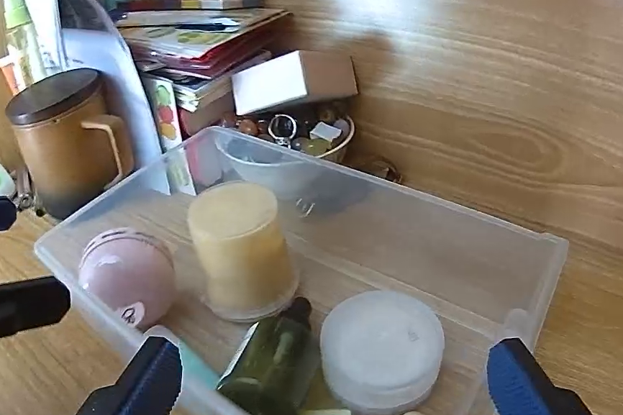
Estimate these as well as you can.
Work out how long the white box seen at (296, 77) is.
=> 98 millimeters
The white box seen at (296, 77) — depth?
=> 299 millimeters
